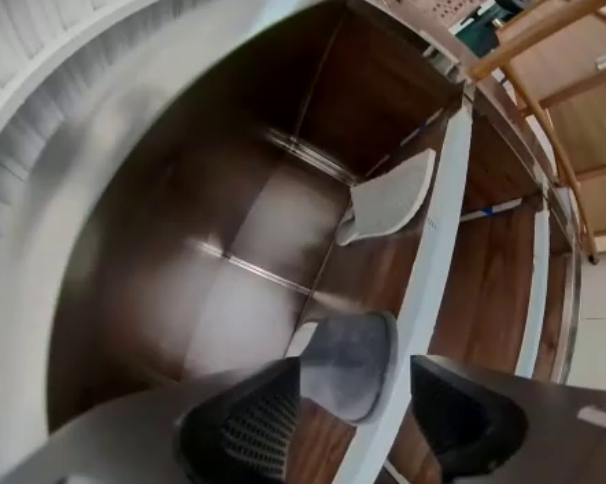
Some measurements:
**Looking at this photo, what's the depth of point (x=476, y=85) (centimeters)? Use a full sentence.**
As far as I can tell, point (x=476, y=85) is 20.0 centimeters from the camera.

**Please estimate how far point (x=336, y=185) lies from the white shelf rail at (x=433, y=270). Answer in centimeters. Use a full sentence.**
The distance of point (x=336, y=185) from the white shelf rail at (x=433, y=270) is about 48.2 centimeters.

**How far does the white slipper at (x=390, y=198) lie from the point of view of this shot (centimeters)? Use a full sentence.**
The white slipper at (x=390, y=198) is at a depth of 23.8 centimeters.

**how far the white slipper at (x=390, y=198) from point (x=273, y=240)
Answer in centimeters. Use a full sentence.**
The 3D distance between the white slipper at (x=390, y=198) and point (x=273, y=240) comes to 34.8 centimeters.

